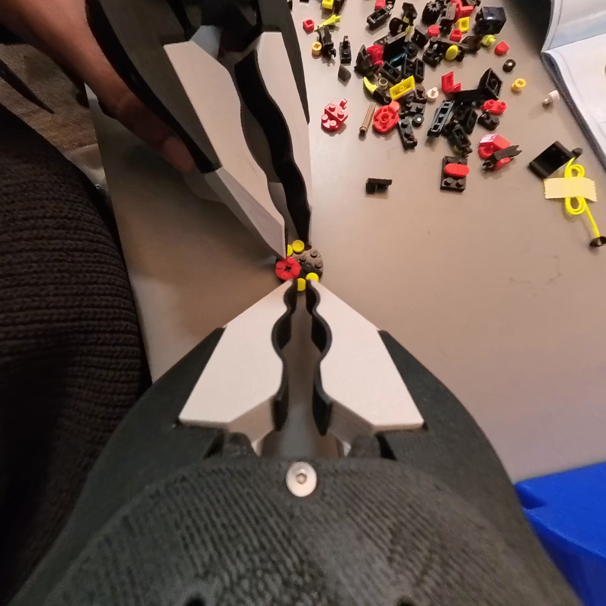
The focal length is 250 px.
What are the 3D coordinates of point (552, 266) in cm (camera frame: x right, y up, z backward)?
(16.6, 2.4, -16.9)

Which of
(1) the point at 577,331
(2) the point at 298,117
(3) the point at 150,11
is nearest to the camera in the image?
(3) the point at 150,11

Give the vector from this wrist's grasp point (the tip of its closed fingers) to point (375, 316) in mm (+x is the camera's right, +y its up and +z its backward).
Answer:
(47, -23, -13)

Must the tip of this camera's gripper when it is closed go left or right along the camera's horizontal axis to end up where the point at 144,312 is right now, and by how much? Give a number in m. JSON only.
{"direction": "left", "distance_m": 0.104}

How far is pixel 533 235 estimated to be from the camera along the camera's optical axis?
17.3 cm

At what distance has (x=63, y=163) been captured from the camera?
15.7cm

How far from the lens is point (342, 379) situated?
7.5 centimetres

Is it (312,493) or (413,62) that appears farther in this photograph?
(413,62)

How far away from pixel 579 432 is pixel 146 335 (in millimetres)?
272

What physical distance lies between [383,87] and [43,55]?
1659 mm

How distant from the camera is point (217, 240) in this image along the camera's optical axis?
0.573 ft

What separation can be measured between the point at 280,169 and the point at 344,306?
9.1cm

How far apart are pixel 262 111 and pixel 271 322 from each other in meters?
0.112

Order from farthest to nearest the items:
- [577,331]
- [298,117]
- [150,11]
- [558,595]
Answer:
[577,331] > [298,117] > [150,11] > [558,595]

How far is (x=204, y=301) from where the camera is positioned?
6.61 inches

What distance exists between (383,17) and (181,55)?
0.200 metres

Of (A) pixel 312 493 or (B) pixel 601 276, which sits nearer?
(A) pixel 312 493

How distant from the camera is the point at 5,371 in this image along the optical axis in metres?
0.106

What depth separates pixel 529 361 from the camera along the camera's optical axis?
0.523ft

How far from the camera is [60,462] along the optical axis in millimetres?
123

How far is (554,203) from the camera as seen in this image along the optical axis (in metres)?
0.177

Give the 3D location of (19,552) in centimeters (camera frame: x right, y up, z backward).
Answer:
(-12.2, -10.7, -10.9)

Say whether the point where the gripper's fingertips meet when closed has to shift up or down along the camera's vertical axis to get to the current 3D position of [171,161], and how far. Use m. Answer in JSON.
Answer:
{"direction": "up", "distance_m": 0.059}

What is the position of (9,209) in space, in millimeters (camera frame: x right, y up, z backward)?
(-145, 46, -126)

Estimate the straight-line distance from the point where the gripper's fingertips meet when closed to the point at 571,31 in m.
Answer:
0.277

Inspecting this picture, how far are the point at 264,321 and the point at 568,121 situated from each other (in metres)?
0.268
